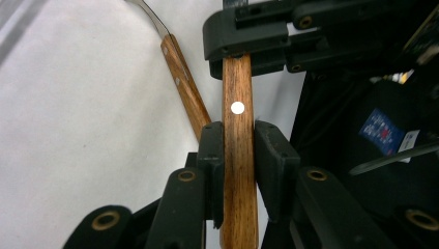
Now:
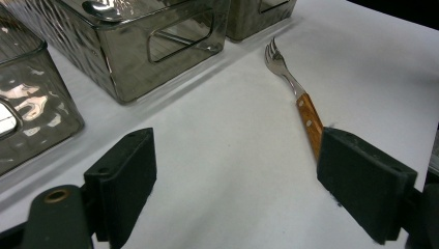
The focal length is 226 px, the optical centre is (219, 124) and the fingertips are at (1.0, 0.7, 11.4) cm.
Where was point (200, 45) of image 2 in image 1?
out of view
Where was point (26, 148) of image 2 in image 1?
out of view
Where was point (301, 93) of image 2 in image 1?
[164, 35]
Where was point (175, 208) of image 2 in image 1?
out of view
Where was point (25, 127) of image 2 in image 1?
out of view
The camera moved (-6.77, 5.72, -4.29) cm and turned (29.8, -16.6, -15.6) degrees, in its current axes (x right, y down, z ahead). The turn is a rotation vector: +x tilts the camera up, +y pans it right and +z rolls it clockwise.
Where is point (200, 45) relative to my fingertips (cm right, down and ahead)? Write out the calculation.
Same point in image 1: out of view, so can't triangulate
Estimated depth ≈ 24.0 cm
Right of the camera = (x − centre x) × depth ÷ focal length = (200 − 219) × 24.0 ÷ 226 = -2.0 cm
Down from the camera = (y − centre y) × depth ÷ focal length = (45 − 124) × 24.0 ÷ 226 = -8.4 cm
Offset = (right, down, depth) − fingertips = (-2.0, -8.4, 24.0) − (1.0, 0.7, 11.4) = (-3.0, -9.1, 12.6) cm
If I closed now, would that point be between the fingertips? no
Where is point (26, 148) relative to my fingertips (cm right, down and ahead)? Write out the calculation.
Same point in image 1: out of view, so can't triangulate
Estimated depth ≈ 15.6 cm
Right of the camera ≈ -13.5 cm
Down from the camera ≈ 1.7 cm
Offset = (right, down, depth) − fingertips = (-13.5, 1.7, 15.6) − (1.0, 0.7, 11.4) = (-14.5, 1.0, 4.2) cm
If I closed now, would that point be between the fingertips? no
